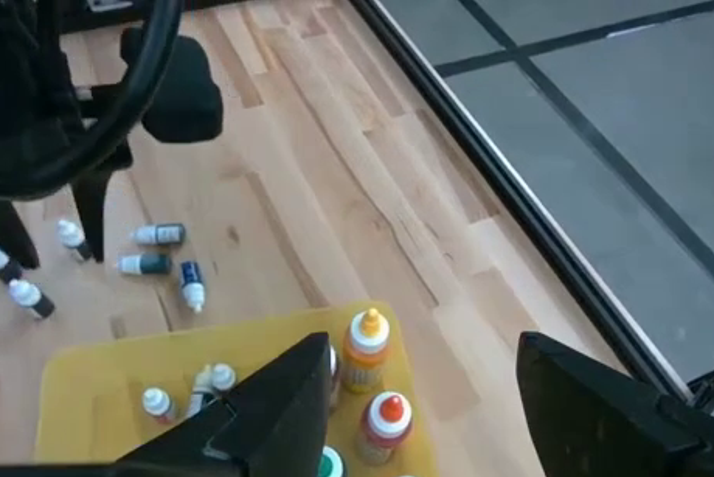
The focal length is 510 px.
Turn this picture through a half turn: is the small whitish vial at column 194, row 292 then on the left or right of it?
right

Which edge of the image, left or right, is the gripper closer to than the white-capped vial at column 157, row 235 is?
right

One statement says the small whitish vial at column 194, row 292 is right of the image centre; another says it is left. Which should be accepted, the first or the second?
the second

